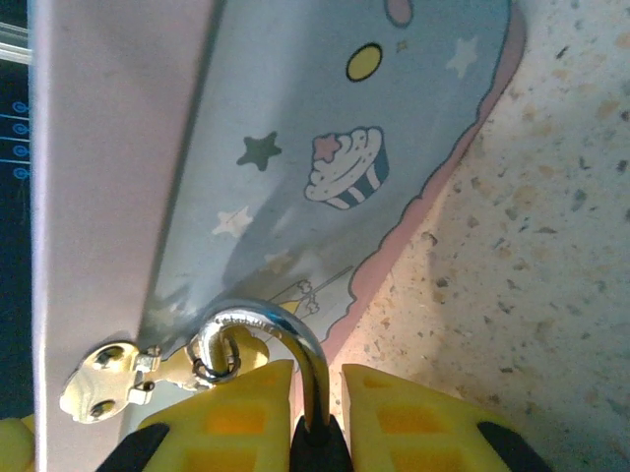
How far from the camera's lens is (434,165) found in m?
0.080

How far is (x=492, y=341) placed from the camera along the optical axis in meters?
0.078

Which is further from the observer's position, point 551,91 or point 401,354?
point 401,354

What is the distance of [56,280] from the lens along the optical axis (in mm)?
54

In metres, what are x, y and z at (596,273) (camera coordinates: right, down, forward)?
(0.046, 0.006, 0.063)

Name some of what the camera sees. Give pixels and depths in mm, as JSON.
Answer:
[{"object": "shiny metal shackle", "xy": [264, 326], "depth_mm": 73}, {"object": "padlock", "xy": [317, 447], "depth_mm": 71}]

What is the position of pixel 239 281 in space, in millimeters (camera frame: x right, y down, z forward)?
(-15, 8, 76)

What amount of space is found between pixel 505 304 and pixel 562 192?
2.4 centimetres

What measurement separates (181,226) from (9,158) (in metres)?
0.714

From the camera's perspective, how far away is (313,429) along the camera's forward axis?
0.075m

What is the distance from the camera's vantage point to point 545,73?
0.069 m

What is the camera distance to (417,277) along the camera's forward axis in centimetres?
9.3

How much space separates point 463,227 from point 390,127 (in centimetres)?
2.9

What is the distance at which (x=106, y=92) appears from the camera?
0.148 feet

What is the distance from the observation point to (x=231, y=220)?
6.6 centimetres

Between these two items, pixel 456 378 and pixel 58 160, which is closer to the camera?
pixel 58 160

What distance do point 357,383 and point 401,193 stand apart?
0.040 m

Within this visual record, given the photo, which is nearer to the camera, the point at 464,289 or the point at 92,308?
the point at 92,308
